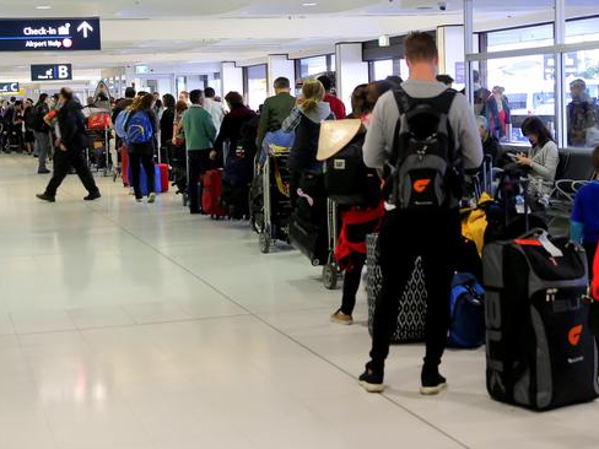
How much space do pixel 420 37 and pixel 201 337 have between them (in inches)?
94.7

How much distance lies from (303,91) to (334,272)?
1.49 meters

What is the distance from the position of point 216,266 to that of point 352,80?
66.2ft

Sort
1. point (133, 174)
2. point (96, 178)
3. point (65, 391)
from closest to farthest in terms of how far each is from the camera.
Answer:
point (65, 391) → point (133, 174) → point (96, 178)

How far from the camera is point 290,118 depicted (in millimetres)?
8291

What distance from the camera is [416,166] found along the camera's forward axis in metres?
4.63

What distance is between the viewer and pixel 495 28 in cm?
2189

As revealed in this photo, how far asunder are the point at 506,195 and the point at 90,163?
18225 millimetres

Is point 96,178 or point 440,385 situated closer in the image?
point 440,385

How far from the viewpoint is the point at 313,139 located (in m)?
7.84

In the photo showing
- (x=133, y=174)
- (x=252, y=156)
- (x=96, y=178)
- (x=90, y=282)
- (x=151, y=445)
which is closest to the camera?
(x=151, y=445)

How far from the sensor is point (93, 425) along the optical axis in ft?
15.2

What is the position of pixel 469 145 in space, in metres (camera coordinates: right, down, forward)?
(0.77, -0.36, 4.78)

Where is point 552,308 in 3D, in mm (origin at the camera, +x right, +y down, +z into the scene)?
(1092, 362, 4523)

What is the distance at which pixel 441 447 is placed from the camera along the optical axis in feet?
13.7

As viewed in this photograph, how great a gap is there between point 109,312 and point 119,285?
3.52ft

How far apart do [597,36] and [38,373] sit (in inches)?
346

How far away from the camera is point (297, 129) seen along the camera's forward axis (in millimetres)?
7896

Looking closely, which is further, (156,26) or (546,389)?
(156,26)

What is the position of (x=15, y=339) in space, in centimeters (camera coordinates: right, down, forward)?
(-173, 70, 643)

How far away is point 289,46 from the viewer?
28.4 metres

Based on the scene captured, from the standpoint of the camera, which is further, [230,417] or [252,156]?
[252,156]

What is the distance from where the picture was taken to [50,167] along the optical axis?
79.4 feet
